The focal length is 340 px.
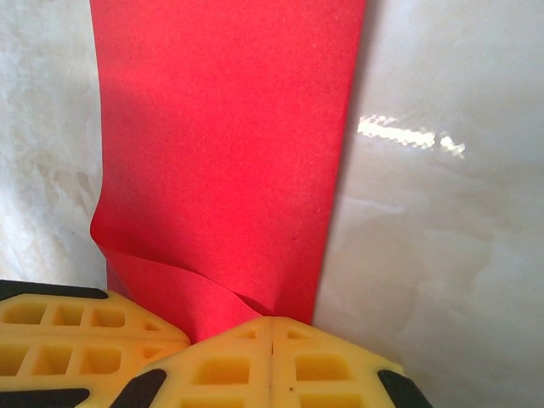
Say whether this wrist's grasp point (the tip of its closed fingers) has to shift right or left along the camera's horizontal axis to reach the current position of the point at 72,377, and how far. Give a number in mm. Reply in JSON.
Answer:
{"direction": "left", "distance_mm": 54}

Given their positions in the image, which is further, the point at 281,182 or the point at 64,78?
the point at 64,78

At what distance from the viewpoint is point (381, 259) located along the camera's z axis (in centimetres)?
7.3

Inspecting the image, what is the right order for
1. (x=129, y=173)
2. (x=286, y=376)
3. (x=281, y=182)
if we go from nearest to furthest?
(x=286, y=376), (x=281, y=182), (x=129, y=173)

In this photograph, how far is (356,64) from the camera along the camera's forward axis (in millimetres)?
68

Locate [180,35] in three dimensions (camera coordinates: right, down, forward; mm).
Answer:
(-25, -47, 90)

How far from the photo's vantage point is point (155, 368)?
6.4 centimetres

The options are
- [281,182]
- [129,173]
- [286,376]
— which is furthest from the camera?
[129,173]

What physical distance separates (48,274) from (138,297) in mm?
87

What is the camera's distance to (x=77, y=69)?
0.12m

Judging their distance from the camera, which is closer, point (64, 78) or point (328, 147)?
point (328, 147)

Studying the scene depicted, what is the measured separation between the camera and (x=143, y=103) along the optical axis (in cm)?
10.4

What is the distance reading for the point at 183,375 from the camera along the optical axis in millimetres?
62

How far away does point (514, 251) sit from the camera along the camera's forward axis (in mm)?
59

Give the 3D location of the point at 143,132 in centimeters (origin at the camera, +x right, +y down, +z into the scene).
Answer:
(-4.2, -2.4, 10.8)

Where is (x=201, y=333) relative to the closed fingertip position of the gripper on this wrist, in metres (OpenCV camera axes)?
(-0.025, 0.007, 0.019)

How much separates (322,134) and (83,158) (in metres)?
0.10

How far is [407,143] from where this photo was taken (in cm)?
6.6

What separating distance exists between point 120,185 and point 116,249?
0.084 ft

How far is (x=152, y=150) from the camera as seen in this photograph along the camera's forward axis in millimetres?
107

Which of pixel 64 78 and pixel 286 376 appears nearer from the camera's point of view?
pixel 286 376

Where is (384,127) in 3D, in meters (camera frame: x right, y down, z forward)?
(0.023, -0.016, 0.067)

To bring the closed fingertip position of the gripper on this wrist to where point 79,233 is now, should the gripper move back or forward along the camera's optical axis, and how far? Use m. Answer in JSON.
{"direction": "forward", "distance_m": 0.055}

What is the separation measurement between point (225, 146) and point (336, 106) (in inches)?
1.28

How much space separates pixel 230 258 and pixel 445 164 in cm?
6.2

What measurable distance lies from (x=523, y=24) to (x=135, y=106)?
0.327 ft

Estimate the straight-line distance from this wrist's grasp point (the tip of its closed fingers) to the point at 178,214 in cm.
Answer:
4.7
